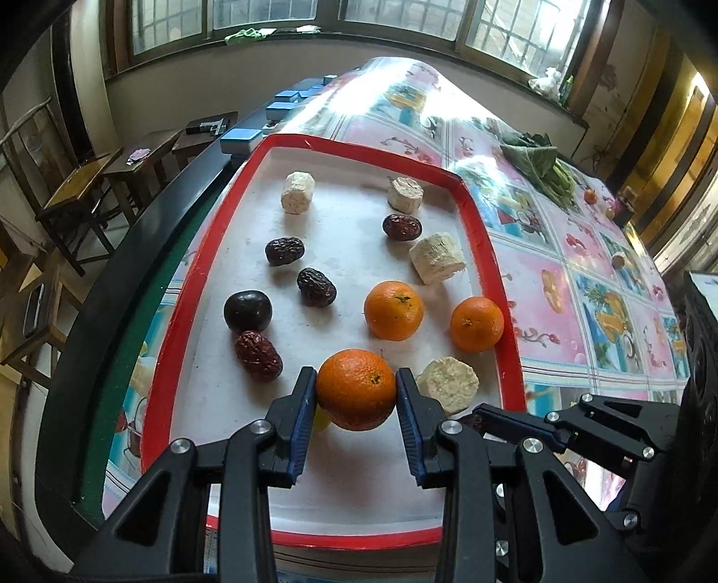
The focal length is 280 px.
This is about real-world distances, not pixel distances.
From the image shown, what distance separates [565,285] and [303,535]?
31.8 centimetres

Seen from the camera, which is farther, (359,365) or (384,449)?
(384,449)

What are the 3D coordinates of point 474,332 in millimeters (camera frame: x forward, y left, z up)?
(160, -73, -19)

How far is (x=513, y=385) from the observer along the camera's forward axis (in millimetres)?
147

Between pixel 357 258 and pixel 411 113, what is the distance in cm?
28.0

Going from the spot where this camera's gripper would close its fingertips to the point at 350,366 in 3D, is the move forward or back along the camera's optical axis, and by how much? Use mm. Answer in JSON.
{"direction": "back", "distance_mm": 24}

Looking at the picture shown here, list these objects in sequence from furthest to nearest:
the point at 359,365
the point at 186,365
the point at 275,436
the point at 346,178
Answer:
the point at 346,178 > the point at 186,365 > the point at 359,365 > the point at 275,436

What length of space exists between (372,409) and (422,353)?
0.080m

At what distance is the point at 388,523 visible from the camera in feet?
0.377

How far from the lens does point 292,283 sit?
18.0cm

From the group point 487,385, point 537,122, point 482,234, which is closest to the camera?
point 487,385

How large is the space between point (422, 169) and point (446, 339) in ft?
0.565

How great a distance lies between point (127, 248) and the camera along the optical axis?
18.4 centimetres

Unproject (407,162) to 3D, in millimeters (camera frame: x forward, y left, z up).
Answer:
(244, -51, 138)

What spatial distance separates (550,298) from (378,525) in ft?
0.806

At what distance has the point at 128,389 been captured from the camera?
131mm

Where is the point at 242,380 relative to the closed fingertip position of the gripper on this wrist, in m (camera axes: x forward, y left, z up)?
(0.012, 0.064, -0.009)

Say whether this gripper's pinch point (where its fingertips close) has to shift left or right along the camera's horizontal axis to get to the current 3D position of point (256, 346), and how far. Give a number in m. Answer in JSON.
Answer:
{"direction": "left", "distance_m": 0.050}

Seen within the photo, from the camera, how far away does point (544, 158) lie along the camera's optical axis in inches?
12.91

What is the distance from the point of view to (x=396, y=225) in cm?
20.3

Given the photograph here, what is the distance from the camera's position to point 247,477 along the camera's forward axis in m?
0.056

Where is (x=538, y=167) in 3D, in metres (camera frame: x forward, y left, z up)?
(0.342, -0.301, 0.224)

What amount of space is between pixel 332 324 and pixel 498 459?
125mm

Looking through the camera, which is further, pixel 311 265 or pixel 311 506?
pixel 311 265

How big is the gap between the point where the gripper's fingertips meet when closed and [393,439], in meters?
0.048

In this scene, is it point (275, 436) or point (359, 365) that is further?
point (359, 365)

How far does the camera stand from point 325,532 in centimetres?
10.6
